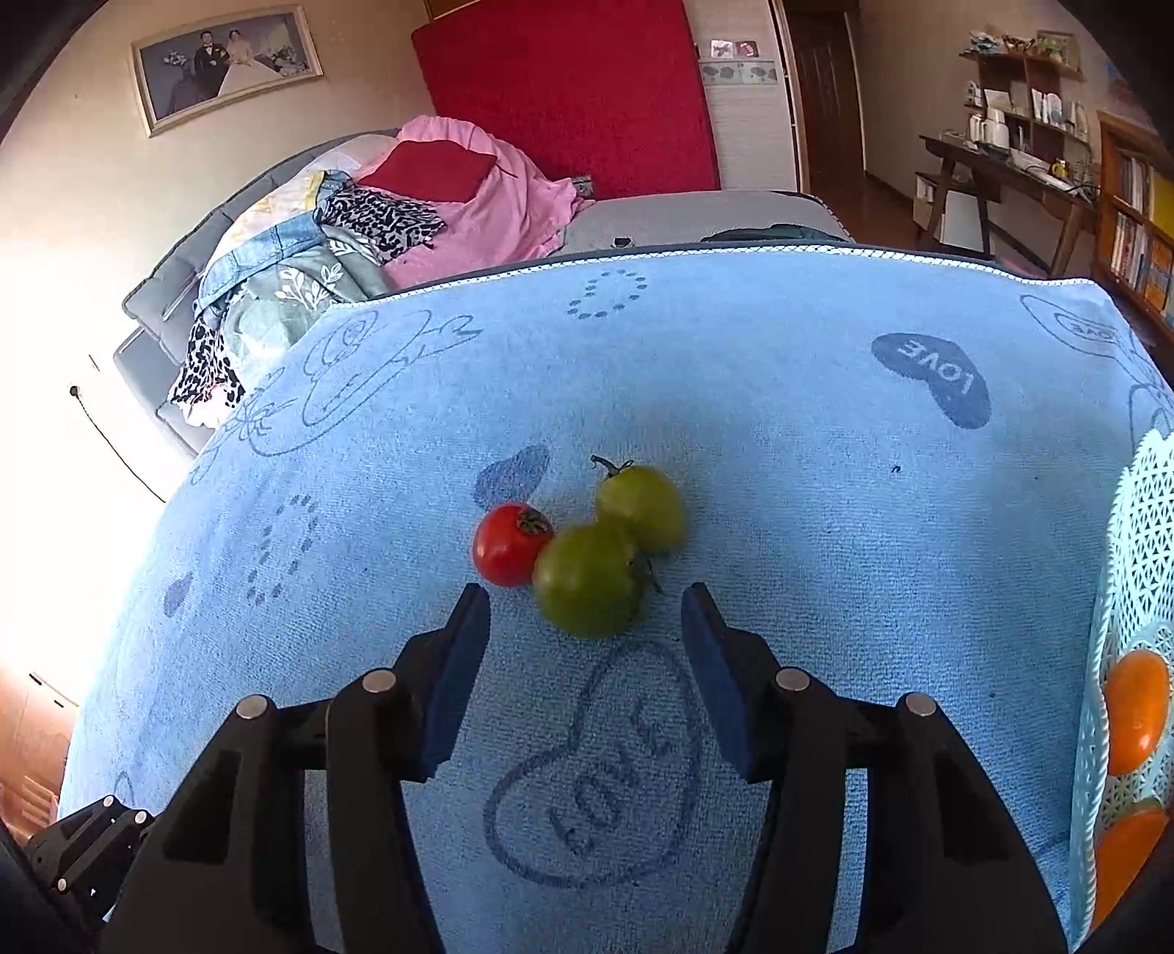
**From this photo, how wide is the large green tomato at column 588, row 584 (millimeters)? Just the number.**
31

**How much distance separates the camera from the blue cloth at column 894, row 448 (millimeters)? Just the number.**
150

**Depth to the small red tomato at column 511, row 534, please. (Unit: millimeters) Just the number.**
141

